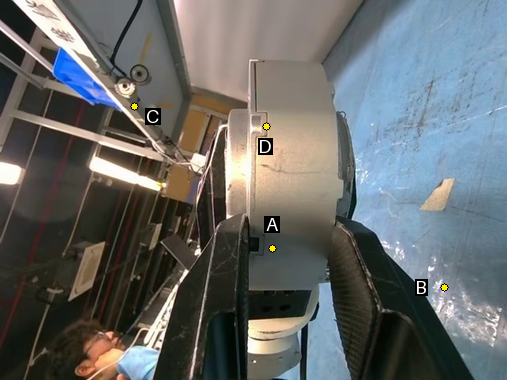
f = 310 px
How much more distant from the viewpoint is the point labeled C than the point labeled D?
The gap is 0.545 metres.

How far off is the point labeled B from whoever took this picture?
Roughly 0.198 metres from the viewpoint.

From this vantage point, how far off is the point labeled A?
About 0.094 metres from the camera.

